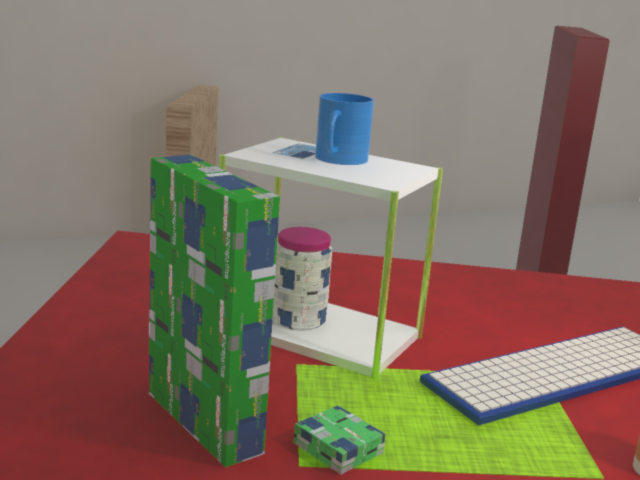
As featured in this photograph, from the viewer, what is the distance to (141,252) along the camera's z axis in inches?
64.98

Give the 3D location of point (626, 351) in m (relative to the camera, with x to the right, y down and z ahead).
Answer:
(0.485, 0.177, 1.345)

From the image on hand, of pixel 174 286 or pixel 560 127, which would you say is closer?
pixel 174 286

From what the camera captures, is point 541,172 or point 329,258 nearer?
point 329,258

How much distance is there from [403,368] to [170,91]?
253.8 cm

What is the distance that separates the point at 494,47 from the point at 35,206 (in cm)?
225.9

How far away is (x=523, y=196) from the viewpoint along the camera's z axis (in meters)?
4.50

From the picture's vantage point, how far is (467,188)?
433.8 centimetres

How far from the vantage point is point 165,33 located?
136.56 inches

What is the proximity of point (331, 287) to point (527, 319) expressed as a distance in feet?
1.16

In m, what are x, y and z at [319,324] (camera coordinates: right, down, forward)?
(-0.001, 0.133, 1.341)

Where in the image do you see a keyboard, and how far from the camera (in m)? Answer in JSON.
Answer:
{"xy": [538, 375], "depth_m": 1.245}

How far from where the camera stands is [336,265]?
5.454 ft

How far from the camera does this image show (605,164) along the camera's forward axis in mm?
4659

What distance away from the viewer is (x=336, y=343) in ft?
4.27

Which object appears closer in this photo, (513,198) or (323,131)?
(323,131)

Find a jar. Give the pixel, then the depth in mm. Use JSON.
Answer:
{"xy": [302, 278], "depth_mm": 1299}

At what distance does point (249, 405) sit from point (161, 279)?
199 millimetres

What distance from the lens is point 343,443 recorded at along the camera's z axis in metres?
1.01
